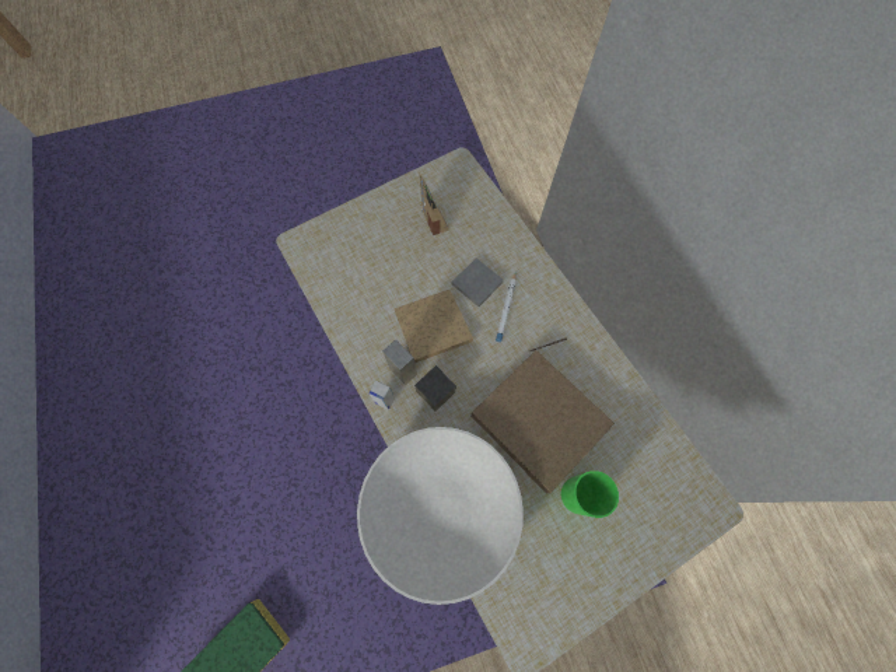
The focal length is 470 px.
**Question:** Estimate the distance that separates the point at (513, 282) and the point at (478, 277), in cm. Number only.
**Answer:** 5

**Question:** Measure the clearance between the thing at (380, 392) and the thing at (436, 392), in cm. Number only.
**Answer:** 3

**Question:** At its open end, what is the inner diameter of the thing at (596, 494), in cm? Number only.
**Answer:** 5

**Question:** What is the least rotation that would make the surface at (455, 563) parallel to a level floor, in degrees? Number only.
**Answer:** 34

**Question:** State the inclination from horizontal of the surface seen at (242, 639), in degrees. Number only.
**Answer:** 0

